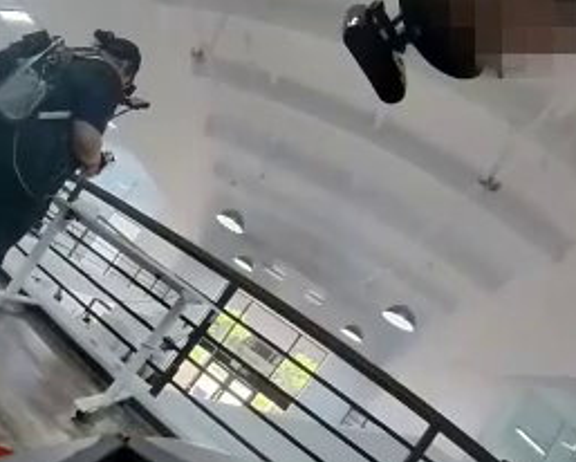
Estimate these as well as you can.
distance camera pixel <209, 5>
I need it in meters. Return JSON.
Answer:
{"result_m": 3.43}
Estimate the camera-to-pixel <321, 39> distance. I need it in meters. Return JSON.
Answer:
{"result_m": 3.42}
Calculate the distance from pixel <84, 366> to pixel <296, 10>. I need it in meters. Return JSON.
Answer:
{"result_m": 3.62}
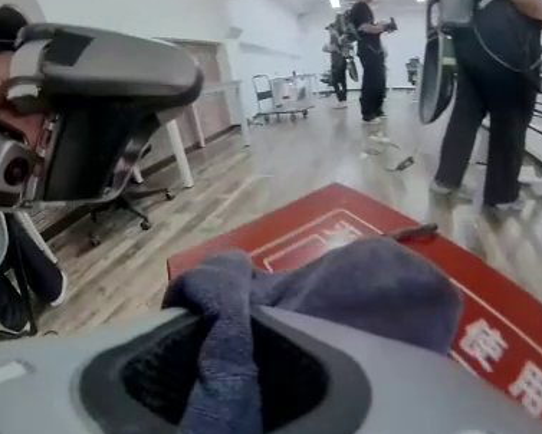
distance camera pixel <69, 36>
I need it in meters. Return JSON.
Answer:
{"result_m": 0.05}
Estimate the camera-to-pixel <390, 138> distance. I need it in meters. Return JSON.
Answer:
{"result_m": 2.10}
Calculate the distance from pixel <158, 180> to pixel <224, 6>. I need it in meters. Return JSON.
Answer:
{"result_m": 3.16}
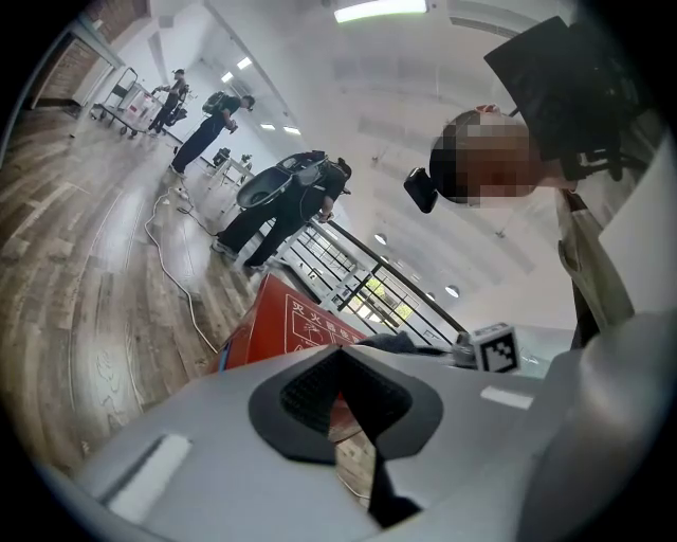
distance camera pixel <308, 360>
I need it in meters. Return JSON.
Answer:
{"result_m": 0.08}
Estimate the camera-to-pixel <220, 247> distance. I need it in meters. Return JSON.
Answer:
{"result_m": 1.20}
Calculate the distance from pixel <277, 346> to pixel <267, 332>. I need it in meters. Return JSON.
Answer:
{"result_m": 0.02}
